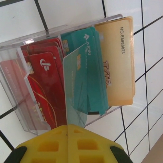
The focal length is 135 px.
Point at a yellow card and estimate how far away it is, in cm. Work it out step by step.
Position in the image: (119, 61)
Endpoints: (113, 20), (127, 105)
Size in the image = √((127 - 113)² + (105 - 20)²) = 86 px
True size ≈ 9.3 cm
Depth = focal length · true size / size in the image = 135 · 9.3 / 86 = 14.6 cm
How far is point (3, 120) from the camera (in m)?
0.15
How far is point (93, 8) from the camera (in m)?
0.18
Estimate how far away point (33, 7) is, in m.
0.14
